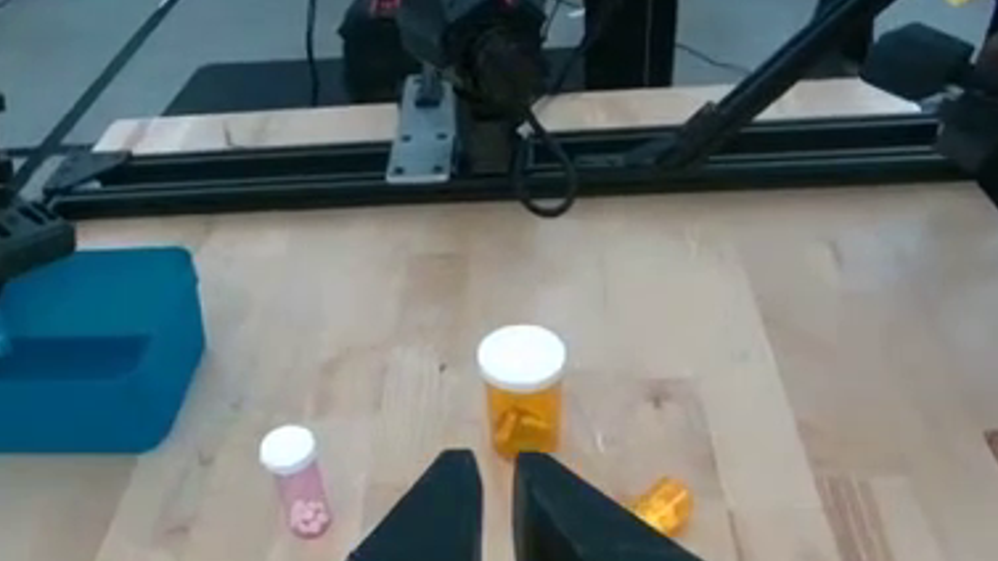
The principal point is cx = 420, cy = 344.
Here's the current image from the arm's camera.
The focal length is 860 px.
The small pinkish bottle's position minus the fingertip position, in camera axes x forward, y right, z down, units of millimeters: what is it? (306, -74, 30)
